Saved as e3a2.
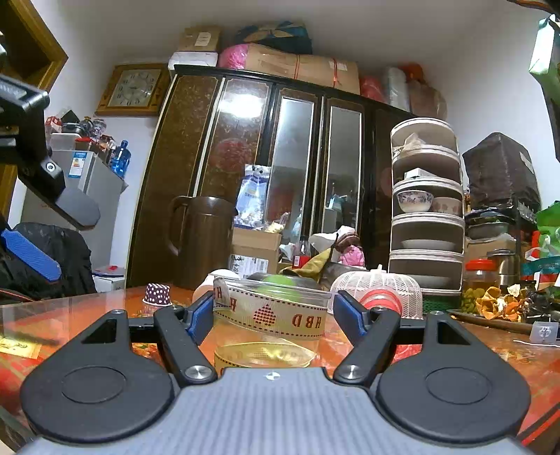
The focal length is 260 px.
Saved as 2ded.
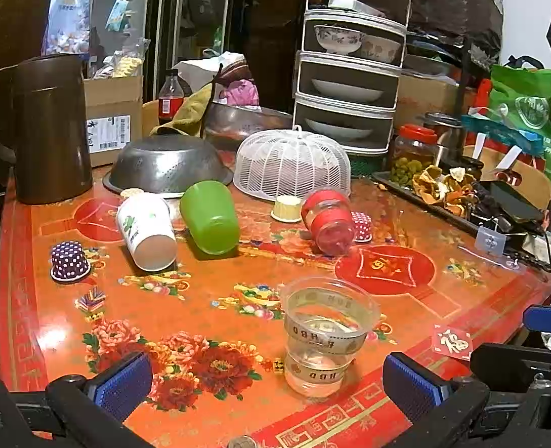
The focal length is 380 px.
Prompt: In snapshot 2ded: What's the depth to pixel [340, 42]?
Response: The camera sees pixel [340, 42] at a depth of 698 millimetres.

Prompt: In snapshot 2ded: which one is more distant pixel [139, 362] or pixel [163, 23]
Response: Of pixel [139, 362] and pixel [163, 23], the one farther from the camera is pixel [163, 23].

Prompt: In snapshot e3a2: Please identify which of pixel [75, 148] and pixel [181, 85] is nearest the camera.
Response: Comparing pixel [75, 148] and pixel [181, 85], the smaller distance from the camera belongs to pixel [75, 148].

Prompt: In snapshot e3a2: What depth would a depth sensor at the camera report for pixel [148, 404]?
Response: By my estimate, pixel [148, 404] is 40 millimetres from the camera.

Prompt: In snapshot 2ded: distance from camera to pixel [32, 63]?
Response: By my estimate, pixel [32, 63] is 481 millimetres from the camera.

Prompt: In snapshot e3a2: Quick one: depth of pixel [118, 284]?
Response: The depth of pixel [118, 284] is 1130 millimetres.

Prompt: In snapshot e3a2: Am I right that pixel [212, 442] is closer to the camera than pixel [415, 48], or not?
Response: Yes

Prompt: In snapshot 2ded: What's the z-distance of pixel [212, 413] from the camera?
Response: Pixel [212, 413] has a depth from the camera of 255 millimetres.

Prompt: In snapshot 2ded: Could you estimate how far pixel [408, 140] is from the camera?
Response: In camera coordinates, pixel [408, 140] has a depth of 732 millimetres.

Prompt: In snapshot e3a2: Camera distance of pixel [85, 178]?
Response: In camera coordinates, pixel [85, 178] has a depth of 1125 millimetres.

